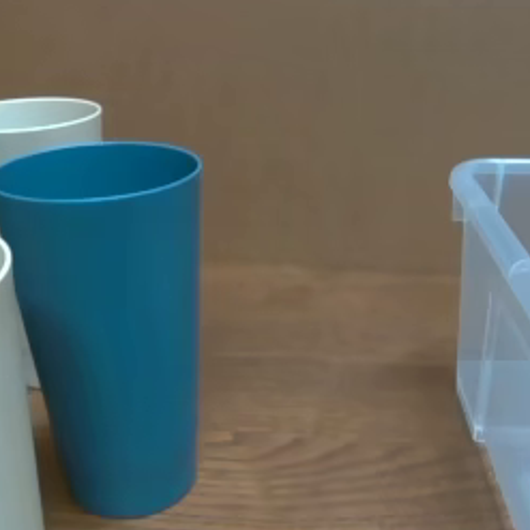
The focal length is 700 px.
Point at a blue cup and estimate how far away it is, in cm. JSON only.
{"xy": [97, 200], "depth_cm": 25.5}
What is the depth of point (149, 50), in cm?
54.9
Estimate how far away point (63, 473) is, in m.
0.38
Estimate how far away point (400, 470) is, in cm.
37.5
